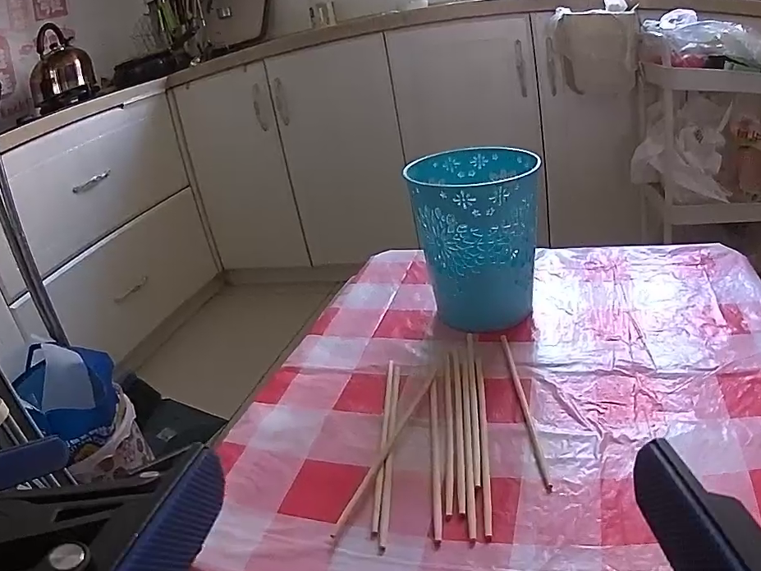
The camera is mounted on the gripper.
How wide must the gripper open to fit around the blue bin located at (x=474, y=197)?
10.9 cm
